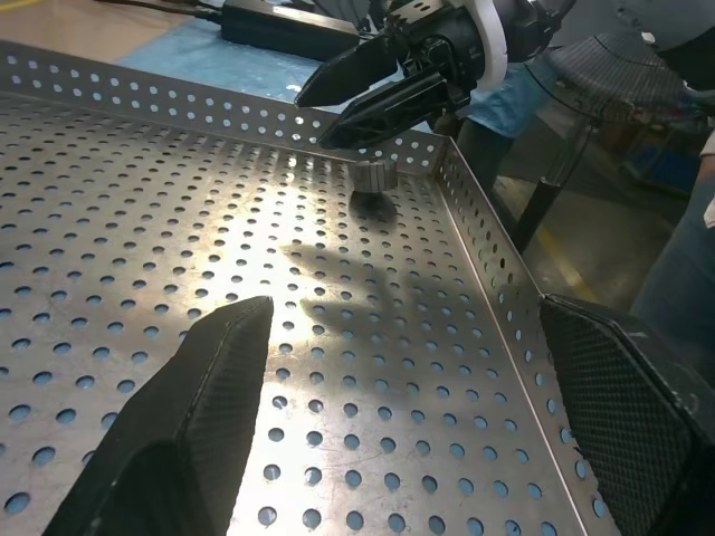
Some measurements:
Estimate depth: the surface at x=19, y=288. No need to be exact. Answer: 200 millimetres.
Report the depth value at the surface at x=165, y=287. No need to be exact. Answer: It's 221 millimetres away.
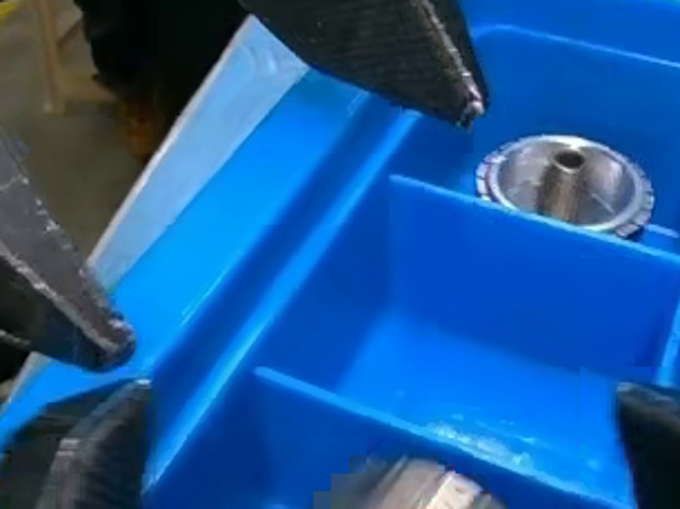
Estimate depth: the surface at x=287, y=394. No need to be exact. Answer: 132 millimetres.
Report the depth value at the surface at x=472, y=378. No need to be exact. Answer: It's 176 millimetres away.
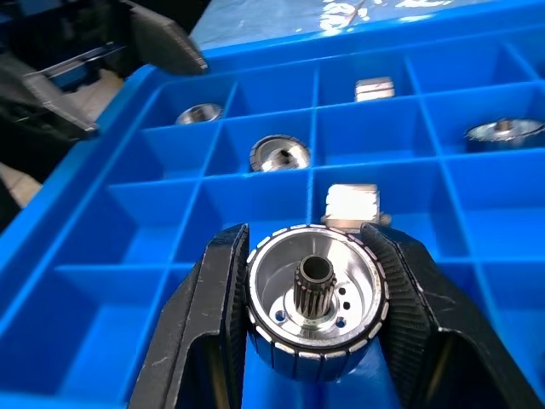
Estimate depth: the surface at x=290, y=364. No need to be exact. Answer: 73 millimetres.
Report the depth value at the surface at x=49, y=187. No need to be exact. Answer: It's 161 millimetres away.
